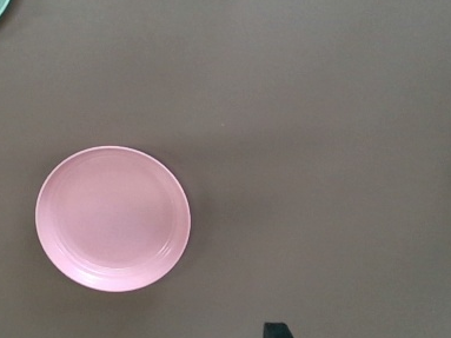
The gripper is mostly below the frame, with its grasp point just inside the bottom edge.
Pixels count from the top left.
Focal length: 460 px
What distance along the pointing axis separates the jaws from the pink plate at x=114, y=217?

Looks like 17.2 inches.

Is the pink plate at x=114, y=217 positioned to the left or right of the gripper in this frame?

Hmm, left.

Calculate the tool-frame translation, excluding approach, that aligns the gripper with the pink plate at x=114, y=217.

Move the gripper 1.9 inches left and 2.0 inches down.

